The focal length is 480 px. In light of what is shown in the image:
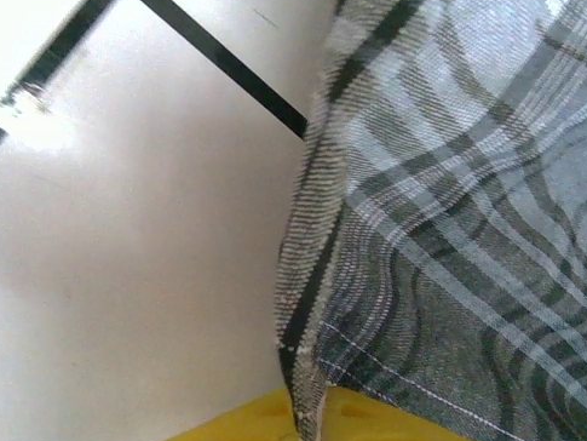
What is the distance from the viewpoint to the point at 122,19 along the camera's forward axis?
3.43 inches

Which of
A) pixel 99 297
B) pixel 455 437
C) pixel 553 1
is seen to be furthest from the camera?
pixel 553 1

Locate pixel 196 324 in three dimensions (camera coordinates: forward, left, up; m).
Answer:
(0.096, 0.019, -0.021)

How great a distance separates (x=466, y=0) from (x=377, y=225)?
52 millimetres

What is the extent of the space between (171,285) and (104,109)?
3.5cm

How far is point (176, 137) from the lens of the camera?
0.302 feet

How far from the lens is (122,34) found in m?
0.087

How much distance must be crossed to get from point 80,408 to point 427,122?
9.1 cm

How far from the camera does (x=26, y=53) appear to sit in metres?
0.082

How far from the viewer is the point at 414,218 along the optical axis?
0.106 m

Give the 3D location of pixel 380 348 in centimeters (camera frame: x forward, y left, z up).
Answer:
(10.6, -1.9, -2.9)

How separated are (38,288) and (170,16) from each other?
5.5 centimetres

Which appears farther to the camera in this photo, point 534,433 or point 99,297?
point 534,433

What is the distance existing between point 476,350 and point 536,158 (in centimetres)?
4.9

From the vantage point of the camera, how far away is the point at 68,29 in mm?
84

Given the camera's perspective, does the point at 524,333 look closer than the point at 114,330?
No

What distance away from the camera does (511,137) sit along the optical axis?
11.2 centimetres

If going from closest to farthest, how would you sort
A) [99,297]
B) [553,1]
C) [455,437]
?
[455,437]
[99,297]
[553,1]

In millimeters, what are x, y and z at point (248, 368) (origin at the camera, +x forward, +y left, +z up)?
(101, 9, -32)

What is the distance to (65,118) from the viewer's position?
85 mm

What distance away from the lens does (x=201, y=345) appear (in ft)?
0.317

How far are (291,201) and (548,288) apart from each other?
7.2 cm

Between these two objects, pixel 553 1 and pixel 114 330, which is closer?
pixel 114 330
